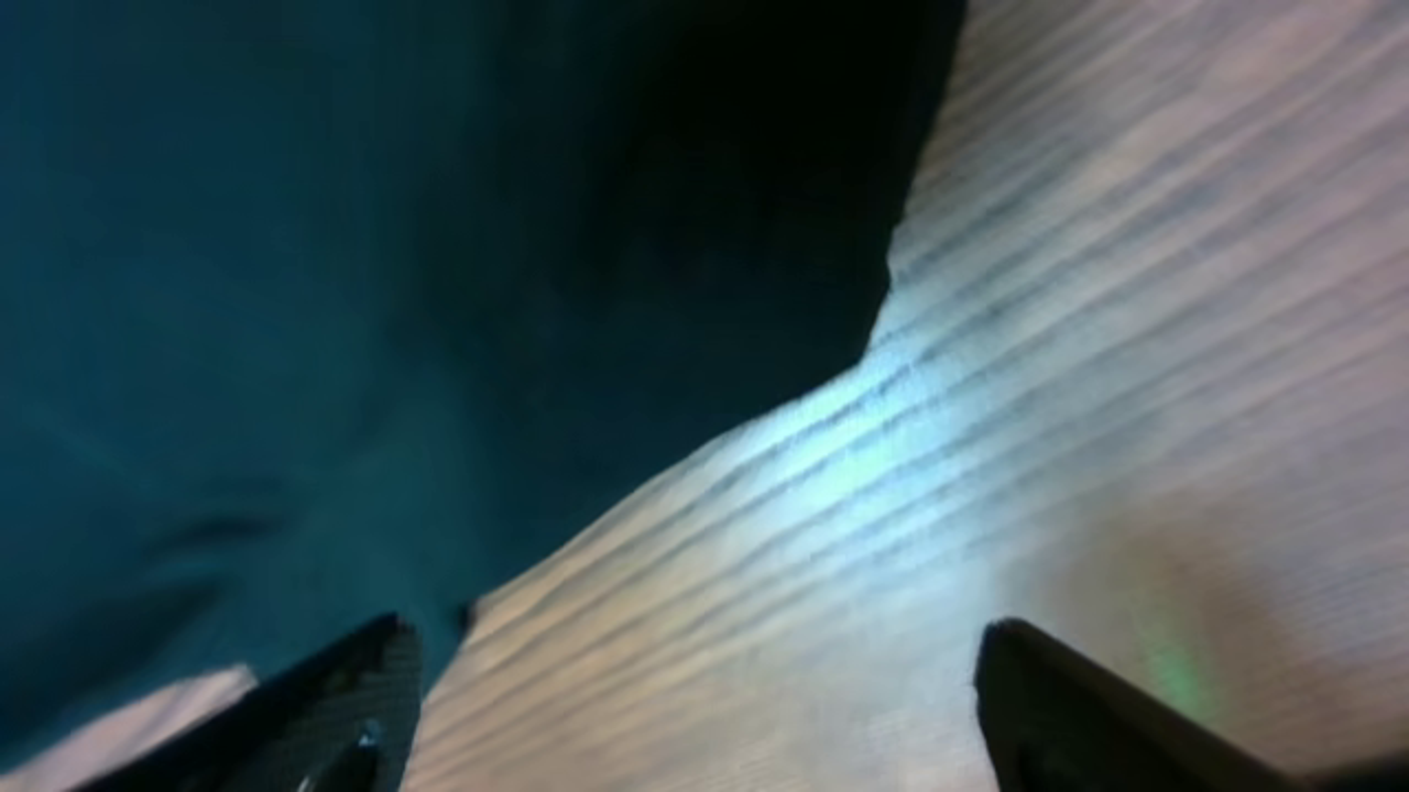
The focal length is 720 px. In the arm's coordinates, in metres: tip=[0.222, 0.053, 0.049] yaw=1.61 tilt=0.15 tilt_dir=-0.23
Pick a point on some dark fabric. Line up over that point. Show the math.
Dark fabric: pixel (443, 245)
Where the gripper would land: (711, 404)
Offset right in the picture ≈ -0.050 m
Offset up in the picture ≈ 0.032 m
Picture right, in the arm's axes = (cos(yaw), sin(yaw)) = (cos(1.61), sin(1.61)) = (-0.039, 0.999)
Picture up, in the arm's axes = (-sin(yaw), cos(yaw)) = (-0.999, -0.039)
Move = offset right * picture right + offset up * picture up = -0.050 * (-0.039, 0.999) + 0.032 * (-0.999, -0.039) = (-0.030, -0.051) m
Target = tip + move = (0.222, 0.053) + (-0.030, -0.051) = (0.192, 0.002) m
Distance to move = sqrt((-0.030)^2 + (-0.051)^2) = 0.059 m
Lined up already (within 0.02 m)? 0.059 >= 0.02, so no
